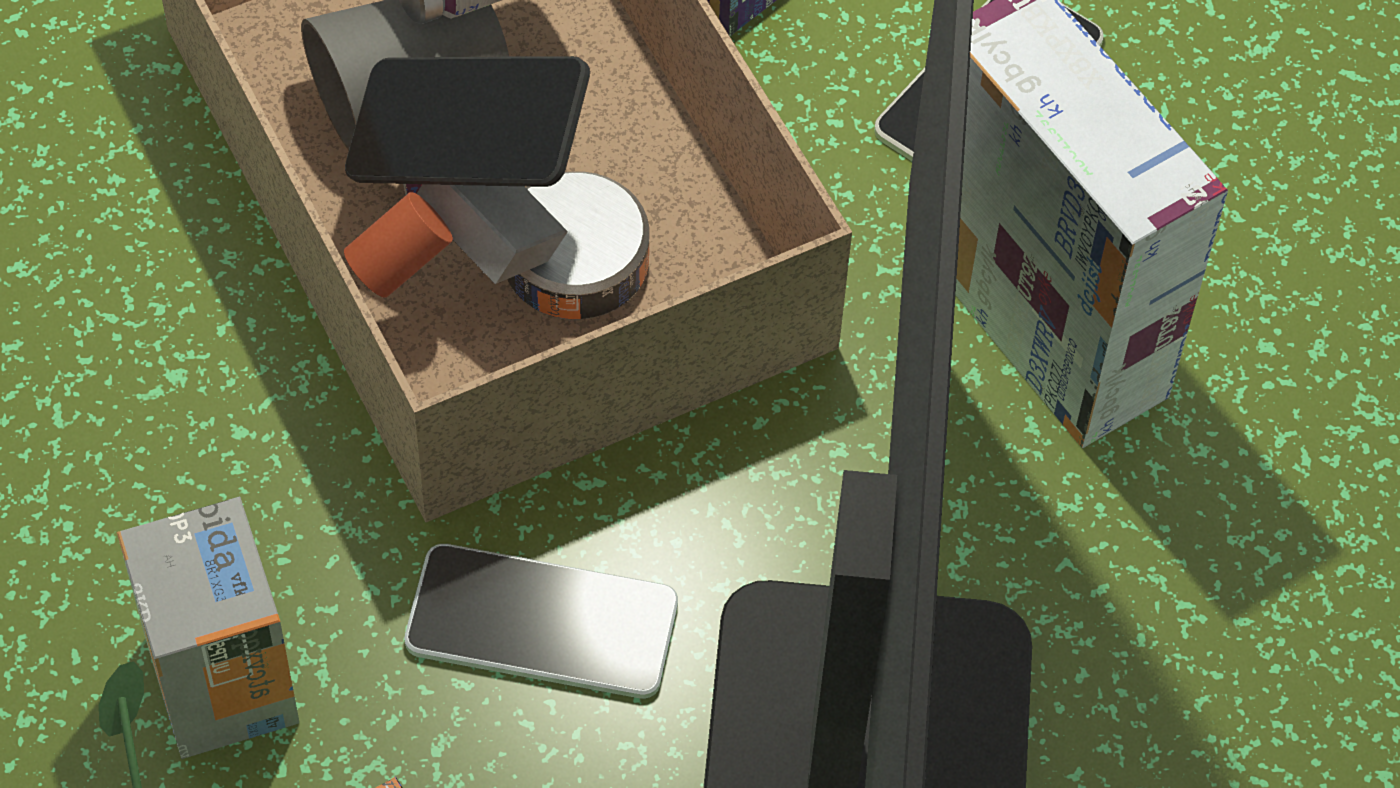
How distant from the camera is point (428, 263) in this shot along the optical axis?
189.6 cm

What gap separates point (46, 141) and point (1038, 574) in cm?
64.1

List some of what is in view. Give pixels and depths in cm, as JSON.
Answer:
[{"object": "cylinder", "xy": [398, 245], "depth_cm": 179.6}, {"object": "box", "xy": [210, 626], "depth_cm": 164.1}]

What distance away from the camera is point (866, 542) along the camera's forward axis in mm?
1494

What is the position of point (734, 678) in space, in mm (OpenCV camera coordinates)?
(19, 153, 1756)

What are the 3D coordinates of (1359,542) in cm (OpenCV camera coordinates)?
(36.7, 8.3, 181.9)

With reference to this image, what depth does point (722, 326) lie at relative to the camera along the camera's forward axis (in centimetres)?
179.1

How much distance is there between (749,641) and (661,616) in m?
0.050

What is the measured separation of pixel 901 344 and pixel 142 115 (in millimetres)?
537

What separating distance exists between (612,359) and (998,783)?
30.6 centimetres

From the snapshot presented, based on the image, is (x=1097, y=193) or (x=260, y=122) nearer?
(x=1097, y=193)

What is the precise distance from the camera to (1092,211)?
1688 millimetres

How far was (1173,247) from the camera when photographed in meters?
1.701

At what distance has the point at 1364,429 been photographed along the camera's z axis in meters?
1.857

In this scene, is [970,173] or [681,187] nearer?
[970,173]

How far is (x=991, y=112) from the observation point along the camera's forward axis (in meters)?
1.736

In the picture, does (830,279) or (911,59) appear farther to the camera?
(911,59)

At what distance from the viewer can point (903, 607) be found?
1.340 metres
